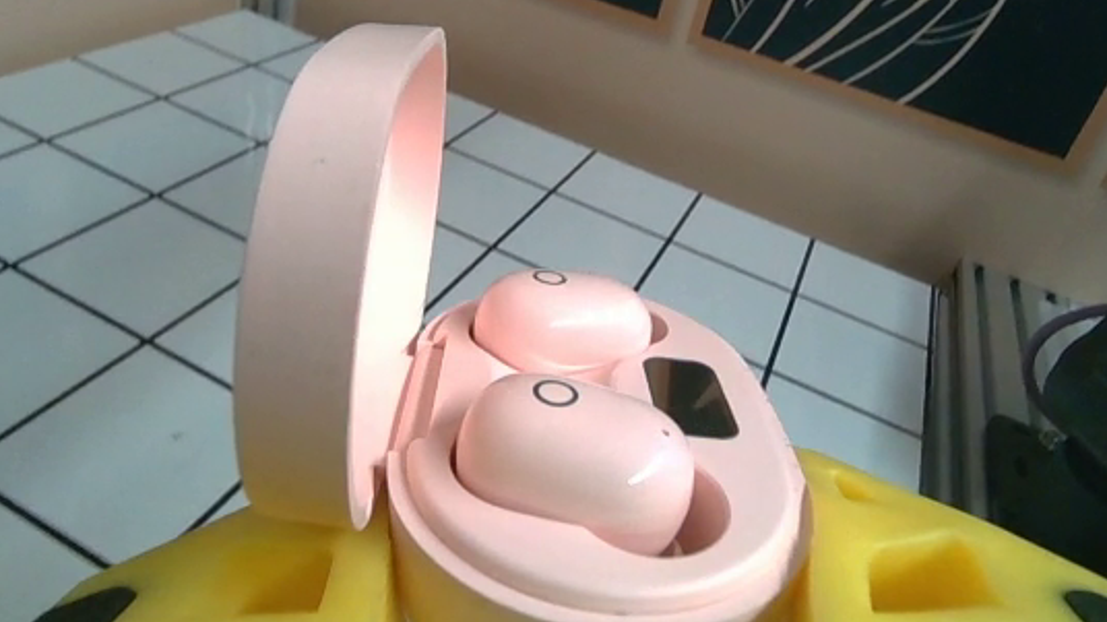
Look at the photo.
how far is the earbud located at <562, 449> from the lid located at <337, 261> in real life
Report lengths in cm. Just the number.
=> 2.6
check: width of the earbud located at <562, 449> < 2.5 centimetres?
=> Yes
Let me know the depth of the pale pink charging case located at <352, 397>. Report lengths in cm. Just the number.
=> 5.9
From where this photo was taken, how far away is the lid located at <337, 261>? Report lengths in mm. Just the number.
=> 56
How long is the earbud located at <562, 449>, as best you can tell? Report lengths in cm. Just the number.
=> 2.1
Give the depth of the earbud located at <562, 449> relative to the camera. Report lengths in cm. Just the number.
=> 6.8
